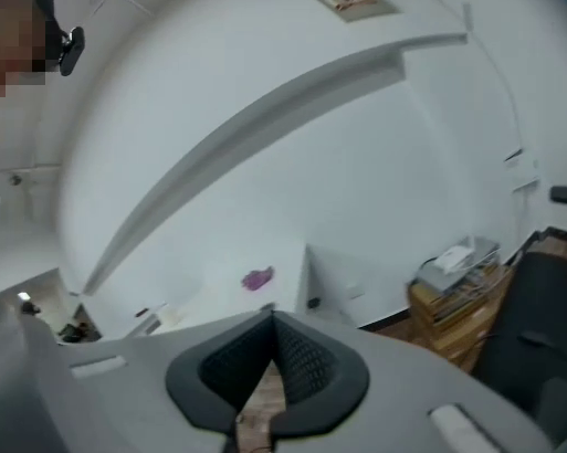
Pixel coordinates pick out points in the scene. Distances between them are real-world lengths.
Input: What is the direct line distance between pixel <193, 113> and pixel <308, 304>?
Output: It's about 124.0 centimeters.
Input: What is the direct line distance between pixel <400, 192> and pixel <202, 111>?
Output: It's about 108.7 centimeters.
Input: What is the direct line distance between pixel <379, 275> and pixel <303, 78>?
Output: It's about 104.5 centimeters.
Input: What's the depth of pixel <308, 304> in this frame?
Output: Somewhere near 90.4 centimeters.
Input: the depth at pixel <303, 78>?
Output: About 60.2 centimeters.
